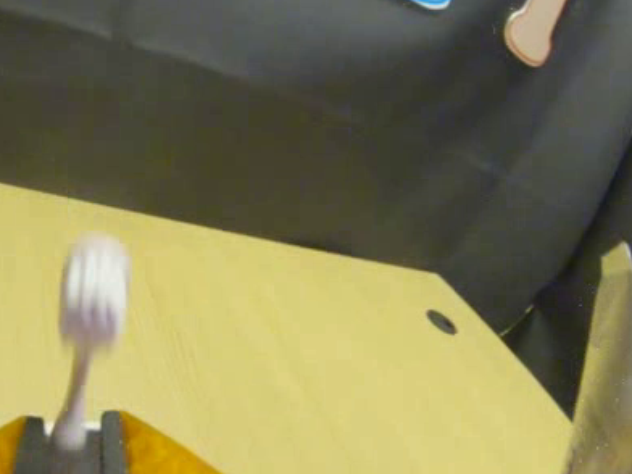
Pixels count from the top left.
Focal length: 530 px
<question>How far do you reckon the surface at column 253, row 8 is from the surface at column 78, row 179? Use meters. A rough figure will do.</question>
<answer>approx. 0.31 m</answer>
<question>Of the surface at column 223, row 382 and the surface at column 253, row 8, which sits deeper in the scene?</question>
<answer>the surface at column 253, row 8</answer>
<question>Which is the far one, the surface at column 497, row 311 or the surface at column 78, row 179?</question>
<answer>the surface at column 497, row 311</answer>
